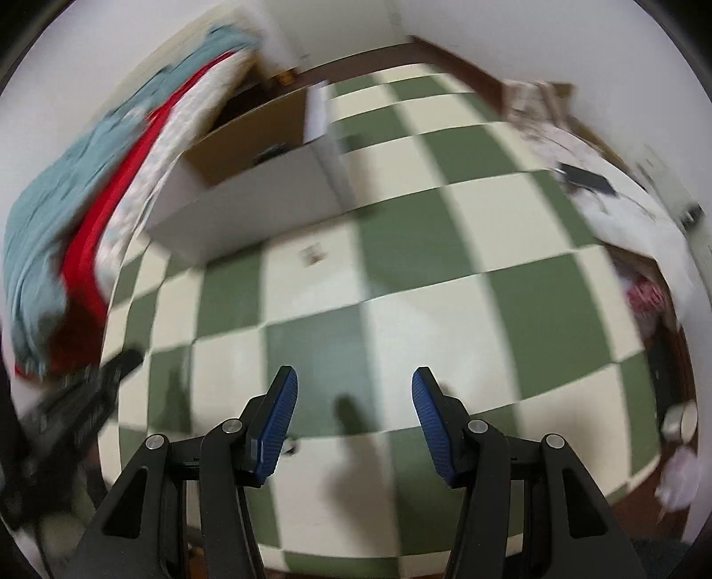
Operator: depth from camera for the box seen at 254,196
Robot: 177 mm
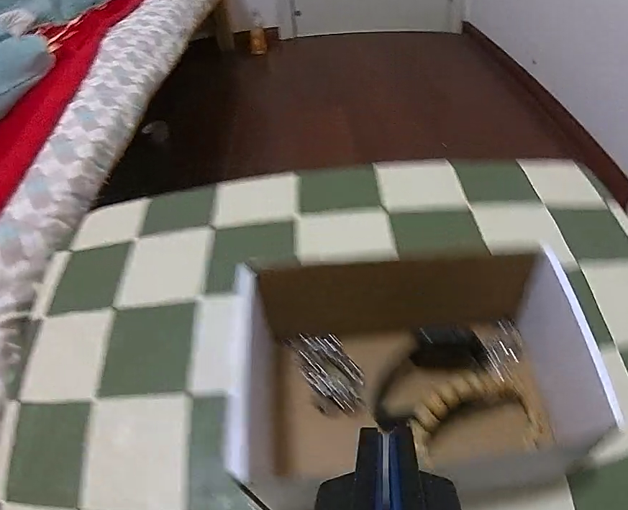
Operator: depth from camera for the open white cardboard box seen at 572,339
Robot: 204 mm
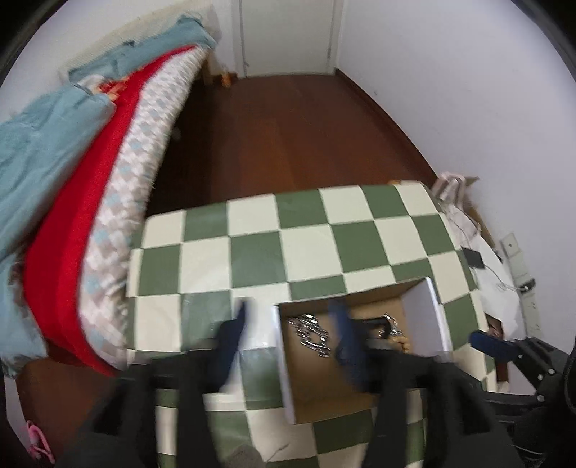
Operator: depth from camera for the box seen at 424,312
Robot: 221 mm
